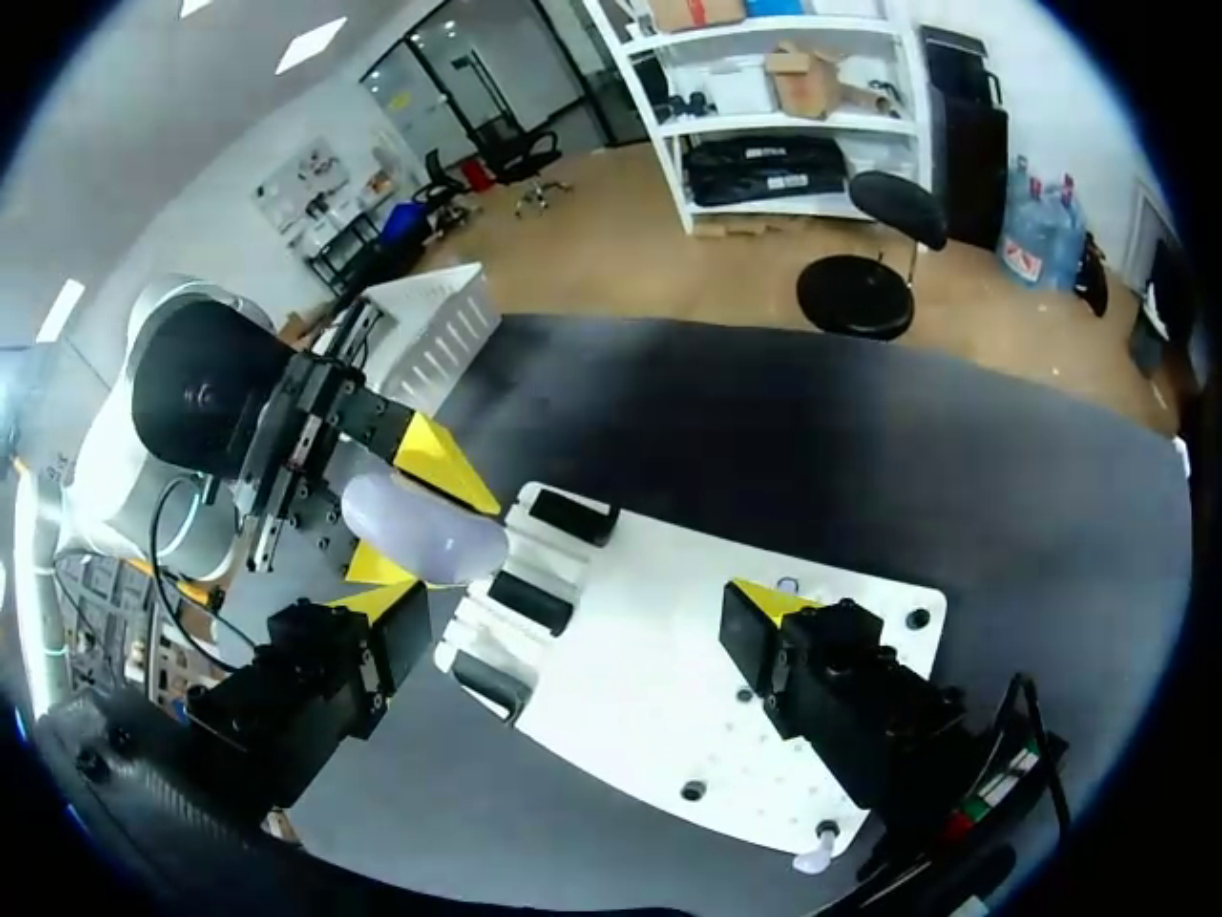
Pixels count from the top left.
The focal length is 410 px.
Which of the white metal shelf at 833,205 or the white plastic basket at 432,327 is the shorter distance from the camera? The white plastic basket.
